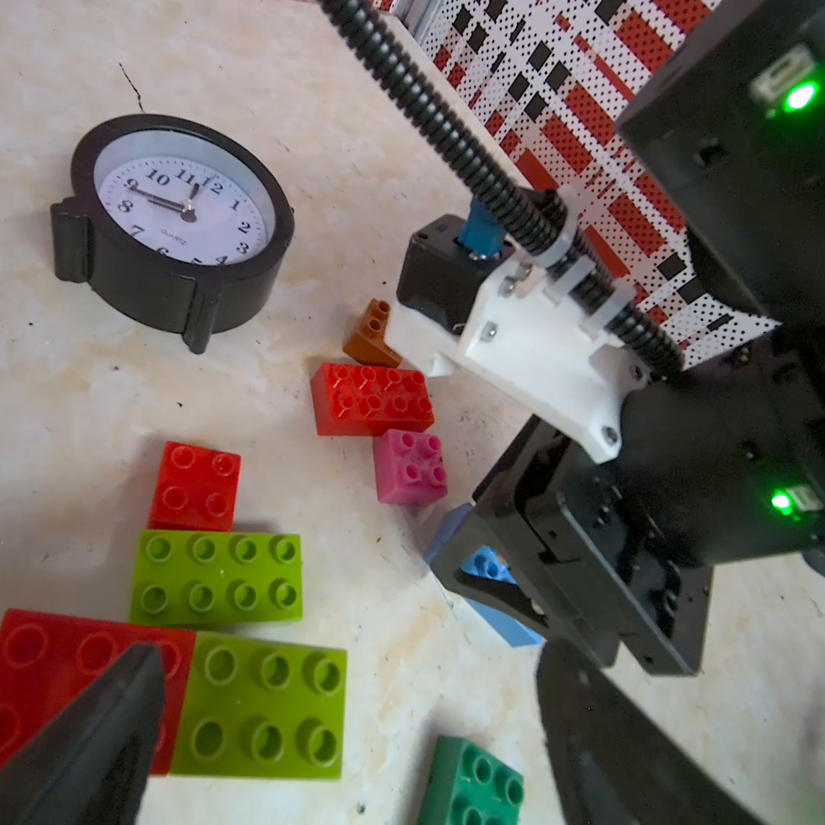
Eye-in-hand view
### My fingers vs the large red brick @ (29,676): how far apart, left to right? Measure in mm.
78 mm left

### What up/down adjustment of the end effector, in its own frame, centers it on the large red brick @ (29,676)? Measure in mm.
22 mm down

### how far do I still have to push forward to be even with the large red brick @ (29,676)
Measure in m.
0.013 m

